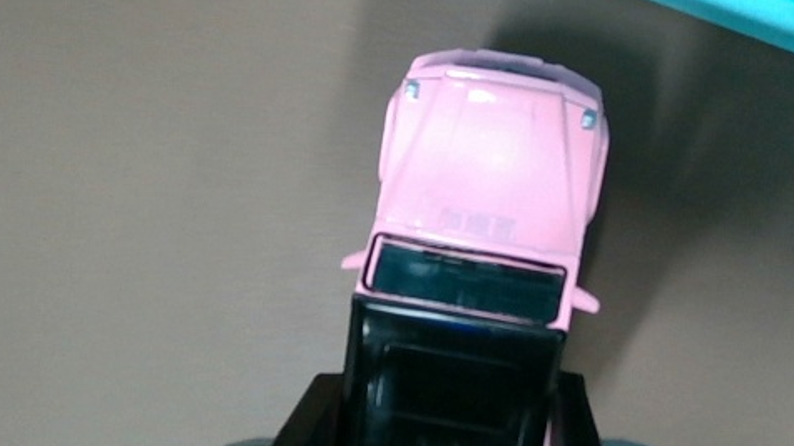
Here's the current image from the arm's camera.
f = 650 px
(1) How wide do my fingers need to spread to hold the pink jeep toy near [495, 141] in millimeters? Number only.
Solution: 47
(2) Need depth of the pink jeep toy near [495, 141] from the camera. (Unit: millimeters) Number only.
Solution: 135
